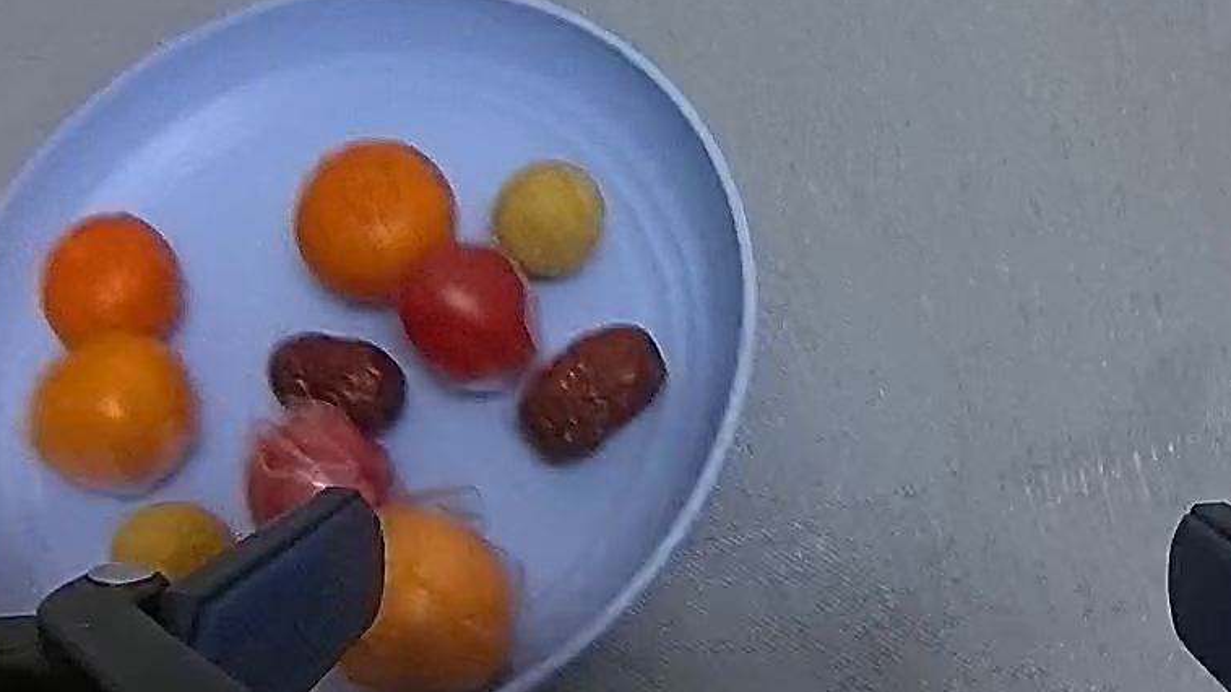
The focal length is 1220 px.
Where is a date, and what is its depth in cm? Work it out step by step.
Pixel: (595, 393)
Edges: (528, 444), (651, 338)
Apparent size = √((651 − 528)² + (444 − 338)²) = 162 px
Physical size ≈ 3.4 cm
Distance = focal length × physical size ÷ apparent size = 1220 × 3.4 ÷ 162 = 25.6 cm
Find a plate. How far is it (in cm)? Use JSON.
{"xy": [400, 20], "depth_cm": 30.4}
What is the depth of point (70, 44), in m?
0.33
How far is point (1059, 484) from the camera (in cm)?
24.7
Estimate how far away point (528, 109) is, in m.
0.30
